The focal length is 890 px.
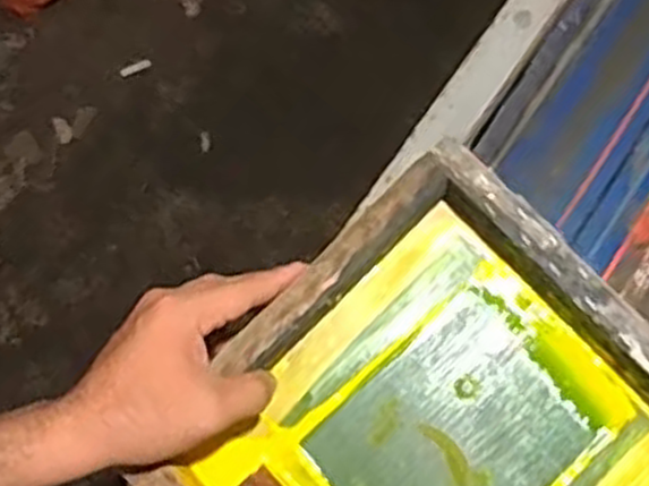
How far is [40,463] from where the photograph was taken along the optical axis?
17.92 inches

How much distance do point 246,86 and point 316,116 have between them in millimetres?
157

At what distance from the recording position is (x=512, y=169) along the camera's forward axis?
674 mm

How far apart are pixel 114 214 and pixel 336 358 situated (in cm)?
117.9

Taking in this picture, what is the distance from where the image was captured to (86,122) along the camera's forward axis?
5.320 feet

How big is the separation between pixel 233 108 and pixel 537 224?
1.217 metres

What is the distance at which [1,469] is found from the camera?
17.68 inches

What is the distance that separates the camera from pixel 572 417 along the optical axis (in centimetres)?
54.2

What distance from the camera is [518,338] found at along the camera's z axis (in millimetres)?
555

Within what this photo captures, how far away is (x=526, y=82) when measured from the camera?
75.9cm

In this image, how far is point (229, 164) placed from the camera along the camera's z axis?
5.674ft

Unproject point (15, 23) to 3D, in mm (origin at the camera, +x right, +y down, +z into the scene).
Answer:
(-574, -408, 1607)

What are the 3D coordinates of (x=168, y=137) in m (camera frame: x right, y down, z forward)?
(-0.296, -0.200, 1.662)

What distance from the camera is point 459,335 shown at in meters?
0.558

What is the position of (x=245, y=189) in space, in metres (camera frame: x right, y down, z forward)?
(-0.159, -0.107, 1.760)

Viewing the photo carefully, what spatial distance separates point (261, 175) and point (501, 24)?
3.547 feet

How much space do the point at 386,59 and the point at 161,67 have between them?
1.409 feet
